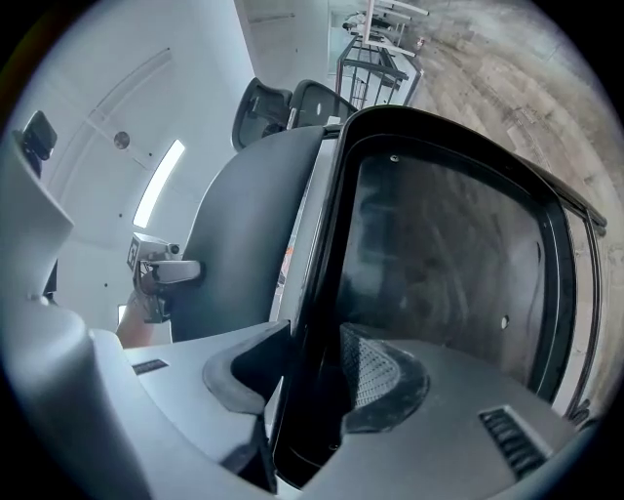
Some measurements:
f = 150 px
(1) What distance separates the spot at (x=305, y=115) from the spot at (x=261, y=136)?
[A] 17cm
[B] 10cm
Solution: [A] 17cm
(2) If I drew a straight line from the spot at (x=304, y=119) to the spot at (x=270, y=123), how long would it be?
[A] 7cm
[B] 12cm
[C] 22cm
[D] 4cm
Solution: [B] 12cm
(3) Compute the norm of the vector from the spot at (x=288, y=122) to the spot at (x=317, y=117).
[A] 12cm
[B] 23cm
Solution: [A] 12cm
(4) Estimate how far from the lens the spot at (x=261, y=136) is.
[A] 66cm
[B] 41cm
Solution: [B] 41cm
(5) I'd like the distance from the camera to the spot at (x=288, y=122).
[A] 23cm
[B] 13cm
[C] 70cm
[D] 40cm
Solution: [D] 40cm
